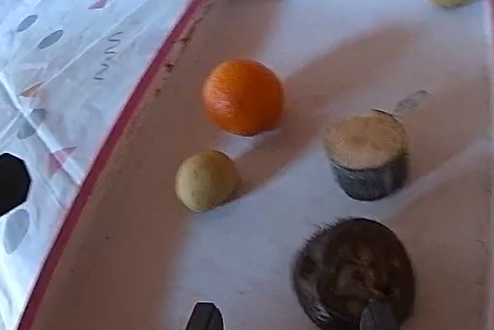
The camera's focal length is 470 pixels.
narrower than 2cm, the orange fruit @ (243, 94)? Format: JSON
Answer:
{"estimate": false}
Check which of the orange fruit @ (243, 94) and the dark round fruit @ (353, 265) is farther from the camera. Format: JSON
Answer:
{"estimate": "orange fruit"}
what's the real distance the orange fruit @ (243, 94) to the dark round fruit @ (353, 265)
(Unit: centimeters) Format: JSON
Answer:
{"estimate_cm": 9.9}
